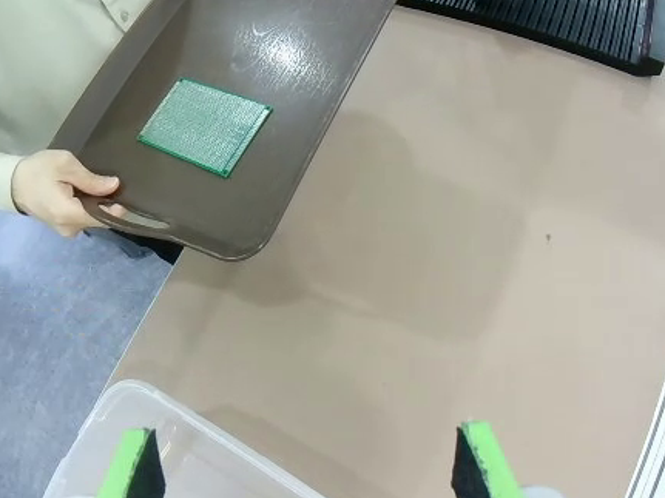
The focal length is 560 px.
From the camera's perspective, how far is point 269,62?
54.2 cm

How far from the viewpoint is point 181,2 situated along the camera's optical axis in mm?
613

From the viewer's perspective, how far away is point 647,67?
66.5 cm

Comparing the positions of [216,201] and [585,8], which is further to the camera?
[585,8]

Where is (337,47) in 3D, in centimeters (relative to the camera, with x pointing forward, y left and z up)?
(53.1, -0.6, 20.1)

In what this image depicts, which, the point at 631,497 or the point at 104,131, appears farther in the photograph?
the point at 631,497

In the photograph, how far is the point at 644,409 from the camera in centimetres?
52.2

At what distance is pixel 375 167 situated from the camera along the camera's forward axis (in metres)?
0.690

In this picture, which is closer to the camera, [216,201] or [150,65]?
[216,201]

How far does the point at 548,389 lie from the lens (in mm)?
550

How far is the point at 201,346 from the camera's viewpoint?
0.629 meters

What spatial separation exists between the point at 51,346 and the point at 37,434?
288 mm

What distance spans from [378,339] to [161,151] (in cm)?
30.3

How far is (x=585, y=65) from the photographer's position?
70.8cm

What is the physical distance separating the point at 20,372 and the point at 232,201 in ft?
4.945

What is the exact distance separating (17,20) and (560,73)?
2.258 feet

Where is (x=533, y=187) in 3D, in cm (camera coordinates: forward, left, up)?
(64.7, -24.4, 7.6)
